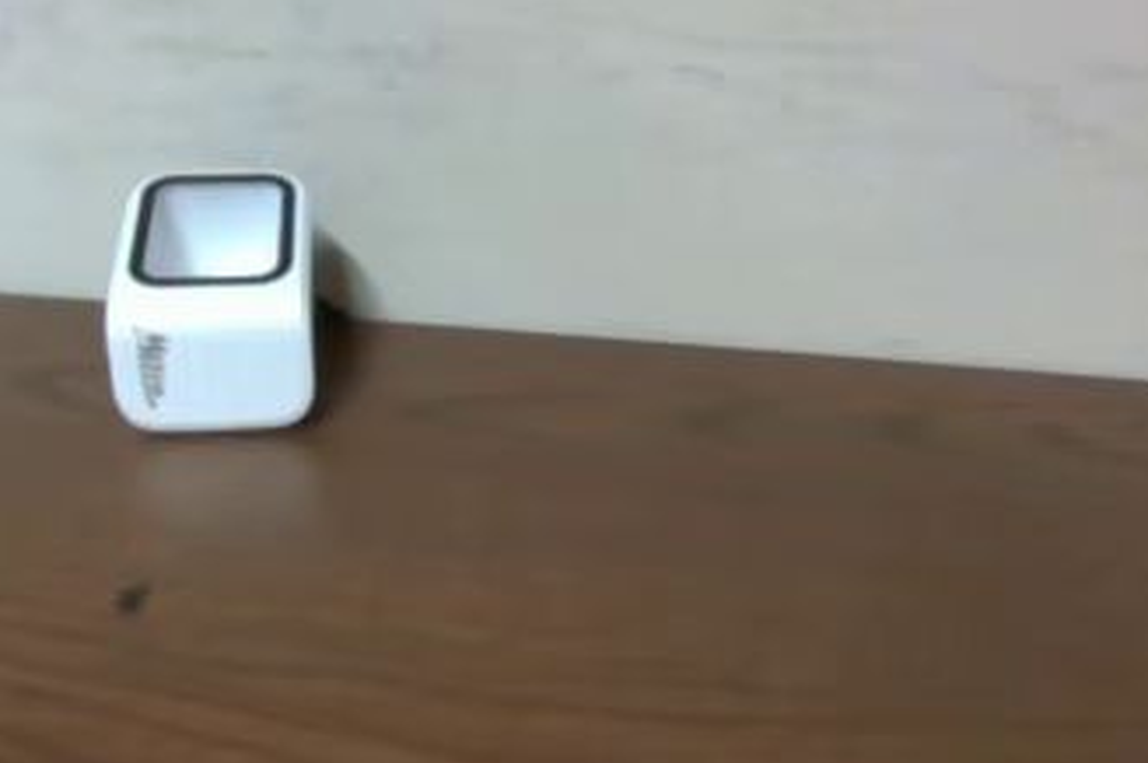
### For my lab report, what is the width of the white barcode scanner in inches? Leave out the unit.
3.5

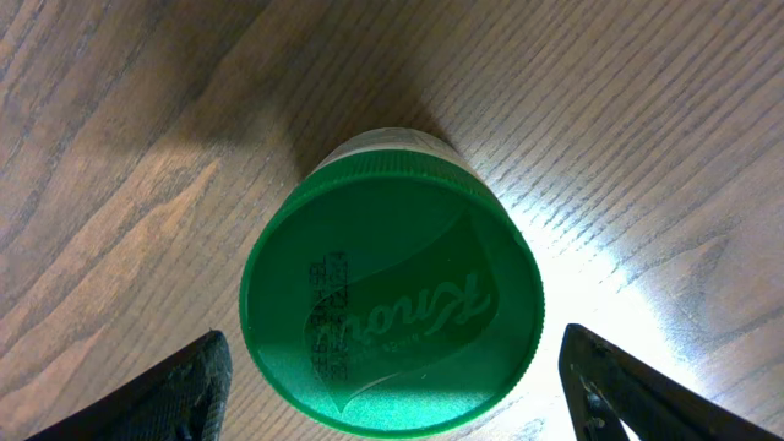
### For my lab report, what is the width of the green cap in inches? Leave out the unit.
2.6

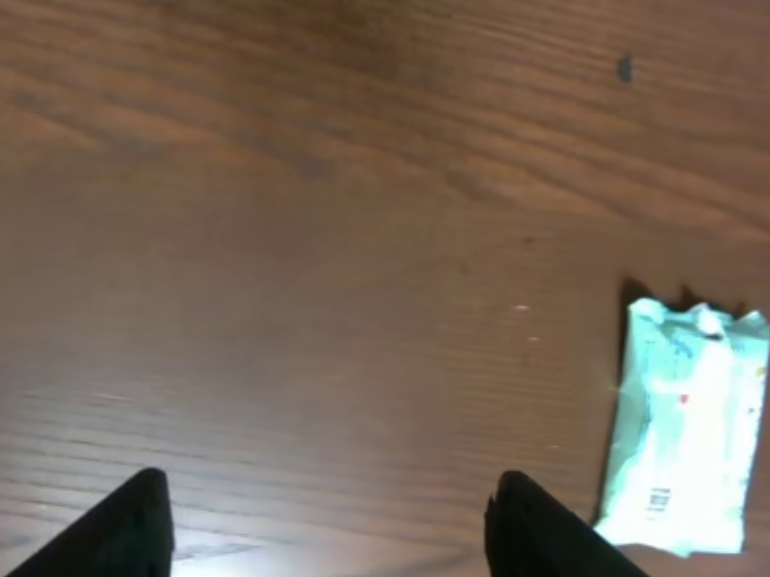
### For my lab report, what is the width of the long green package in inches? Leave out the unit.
2.9

